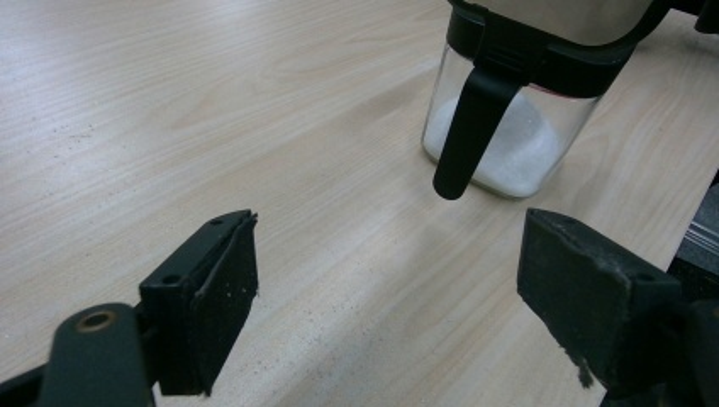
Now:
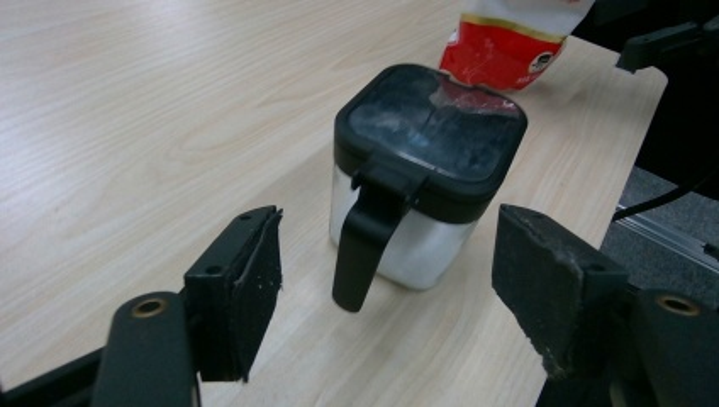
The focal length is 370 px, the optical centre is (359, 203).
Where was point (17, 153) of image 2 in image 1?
[133, 63]
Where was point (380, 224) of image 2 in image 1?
[502, 85]
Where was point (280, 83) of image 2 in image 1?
[365, 27]
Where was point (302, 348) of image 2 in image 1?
[397, 236]
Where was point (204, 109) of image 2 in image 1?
[295, 42]
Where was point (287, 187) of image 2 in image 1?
[376, 107]
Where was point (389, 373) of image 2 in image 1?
[485, 267]
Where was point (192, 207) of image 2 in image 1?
[287, 114]
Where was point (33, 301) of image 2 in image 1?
[148, 171]
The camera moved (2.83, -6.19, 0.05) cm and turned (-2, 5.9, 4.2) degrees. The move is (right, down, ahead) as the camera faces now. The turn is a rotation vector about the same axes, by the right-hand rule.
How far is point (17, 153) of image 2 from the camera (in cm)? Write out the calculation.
Match in image 1: (133, 63)
Lens distortion: small
With the camera's turn undone = (133, 63) rotated by (2, -5.9, -4.2) degrees = (62, 57)
Parallax in y = 57 - 153 = -96 px
Pixels from centre = 57 - 203 = -146 px
Depth = (focal length * move down - pixels from centre * move ahead) / parallax = (370 * (-6.19) - (-146) * 0.05) / (-96) = (-2290.3 - (-7.3)) / (-96) = -2283 / (-96) = 23.8 cm
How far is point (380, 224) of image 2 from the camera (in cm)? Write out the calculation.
Match in image 1: (502, 85)
Lens distortion: small
With the camera's turn undone = (502, 85) rotated by (2, -5.9, -4.2) degrees = (452, 66)
Parallax in y = 66 - 224 = -158 px
Pixels from centre = 66 - 203 = -137 px
Depth = (focal length * move down - pixels from centre * move ahead) / parallax = (370 * (-6.19) - (-137) * 0.05) / (-158) = (-2290.3 - (-6.85)) / (-158) = -2283.45 / (-158) = 14.5 cm
